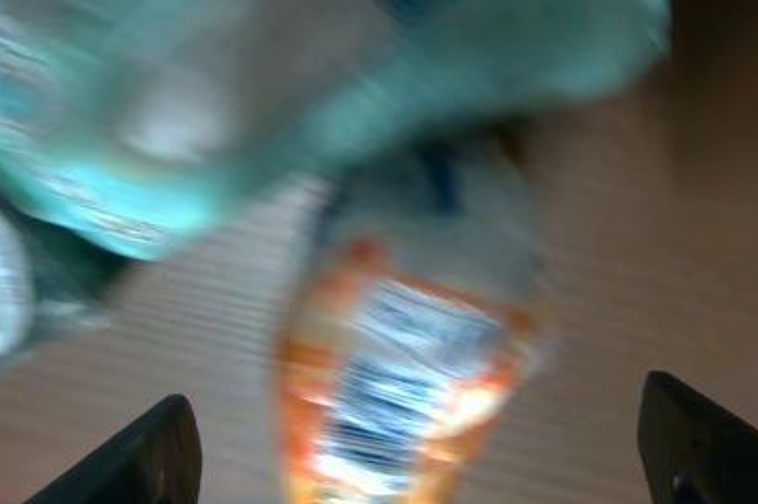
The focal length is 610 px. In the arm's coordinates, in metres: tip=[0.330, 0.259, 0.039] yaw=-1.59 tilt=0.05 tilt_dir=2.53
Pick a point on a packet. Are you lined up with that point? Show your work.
Packet: pixel (411, 348)
Where the gripper would land: (402, 440)
Gap right in the image ~ 0.001 m
Gap up in the image ~ 0.020 m
Image right, in the arm's axes = (cos(yaw), sin(yaw)) = (cos(-1.59), sin(-1.59)) = (-0.019, -1.000)
Image up, in the arm's axes = (-sin(yaw), cos(yaw)) = (1.000, -0.019)
Move = gap right * image right + gap up * image up = 0.001 * (-0.019, -1.000) + 0.020 * (1.000, -0.019) = (0.020, -0.001) m
Goal = tip + move = (0.330, 0.259) + (0.020, -0.001) = (0.350, 0.258) m
Distance to move = sqrt(0.020**2 + (-0.001)**2) = 0.02002 m
Lined up (within 0.02 m)? 0.02002 >= 0.02, so no
